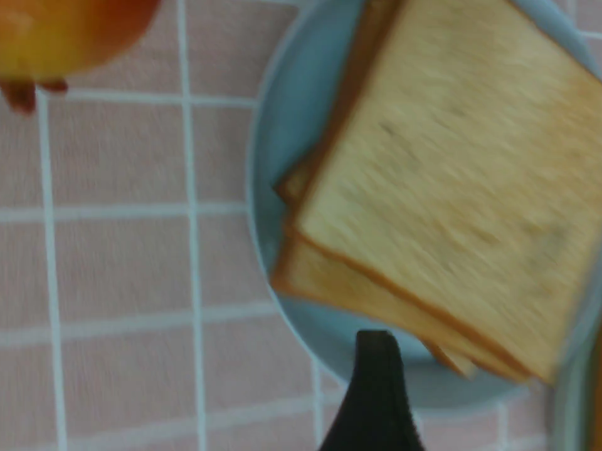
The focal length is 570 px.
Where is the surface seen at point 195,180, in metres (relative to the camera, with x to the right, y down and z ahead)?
(-0.040, -0.017, 0.219)

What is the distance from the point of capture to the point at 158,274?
213 millimetres

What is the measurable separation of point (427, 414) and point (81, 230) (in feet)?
0.506

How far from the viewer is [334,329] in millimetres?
234

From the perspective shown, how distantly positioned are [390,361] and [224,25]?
0.169 meters

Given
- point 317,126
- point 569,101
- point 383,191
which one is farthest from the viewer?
point 317,126

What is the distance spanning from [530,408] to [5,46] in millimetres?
271

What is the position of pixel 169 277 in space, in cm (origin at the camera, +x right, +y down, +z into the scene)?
(-5.0, 2.0, 21.4)

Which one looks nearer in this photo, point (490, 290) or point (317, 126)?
point (490, 290)

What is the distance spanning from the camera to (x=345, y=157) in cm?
18.4

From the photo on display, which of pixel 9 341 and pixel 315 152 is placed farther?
pixel 315 152

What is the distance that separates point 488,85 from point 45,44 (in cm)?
14.1

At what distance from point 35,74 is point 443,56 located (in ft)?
0.420

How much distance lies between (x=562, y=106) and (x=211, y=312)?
0.152 metres

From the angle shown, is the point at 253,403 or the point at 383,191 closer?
the point at 383,191

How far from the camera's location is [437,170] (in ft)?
0.632

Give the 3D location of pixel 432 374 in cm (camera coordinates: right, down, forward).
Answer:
(5.7, 6.5, 24.7)

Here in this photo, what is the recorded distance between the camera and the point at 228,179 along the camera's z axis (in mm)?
224

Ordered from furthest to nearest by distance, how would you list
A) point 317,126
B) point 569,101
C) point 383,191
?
point 317,126
point 569,101
point 383,191

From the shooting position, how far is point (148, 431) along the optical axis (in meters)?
0.210

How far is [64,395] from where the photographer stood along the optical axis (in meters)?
0.199

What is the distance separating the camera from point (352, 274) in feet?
0.658

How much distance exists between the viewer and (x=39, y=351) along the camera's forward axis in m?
0.197
